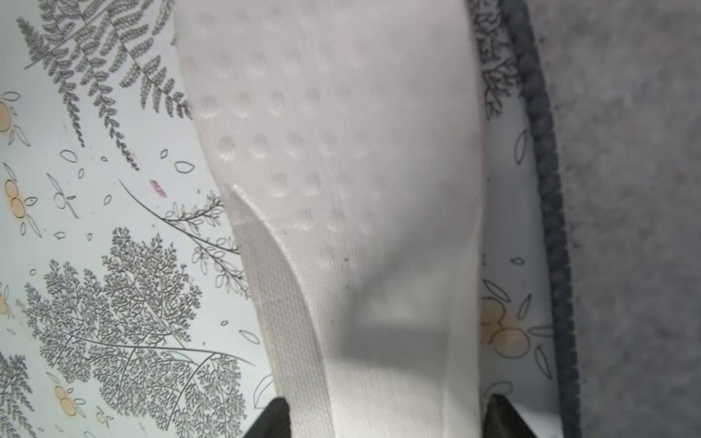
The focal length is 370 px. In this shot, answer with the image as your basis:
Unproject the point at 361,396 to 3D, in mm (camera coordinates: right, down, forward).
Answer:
(4, 50, 113)

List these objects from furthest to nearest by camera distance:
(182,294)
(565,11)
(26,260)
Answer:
(26,260) > (182,294) > (565,11)

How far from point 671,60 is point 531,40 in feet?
0.088

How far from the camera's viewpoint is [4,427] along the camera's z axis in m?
0.239

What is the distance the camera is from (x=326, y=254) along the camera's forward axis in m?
0.105

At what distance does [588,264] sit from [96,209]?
0.566 feet

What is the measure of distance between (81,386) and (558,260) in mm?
219

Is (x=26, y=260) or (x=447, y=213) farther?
(x=26, y=260)

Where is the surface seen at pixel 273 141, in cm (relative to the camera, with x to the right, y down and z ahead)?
(-2.0, -2.0, 10.3)

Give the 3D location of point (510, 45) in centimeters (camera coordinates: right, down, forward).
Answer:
(3.6, -3.6, 7.9)

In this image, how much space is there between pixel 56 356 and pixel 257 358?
12.4 cm

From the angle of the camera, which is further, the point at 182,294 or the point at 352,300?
the point at 182,294

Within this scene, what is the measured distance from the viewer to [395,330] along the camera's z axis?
0.103 metres

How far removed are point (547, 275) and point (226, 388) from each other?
0.404 feet

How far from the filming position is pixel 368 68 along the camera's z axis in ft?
0.292

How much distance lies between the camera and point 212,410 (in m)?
0.155

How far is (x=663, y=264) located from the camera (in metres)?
0.075

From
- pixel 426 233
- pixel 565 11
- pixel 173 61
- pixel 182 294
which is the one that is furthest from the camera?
pixel 182 294

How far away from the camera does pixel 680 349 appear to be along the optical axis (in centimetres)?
7.7

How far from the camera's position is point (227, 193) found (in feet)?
0.373

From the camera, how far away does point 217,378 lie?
0.490 ft

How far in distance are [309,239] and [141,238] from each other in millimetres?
80
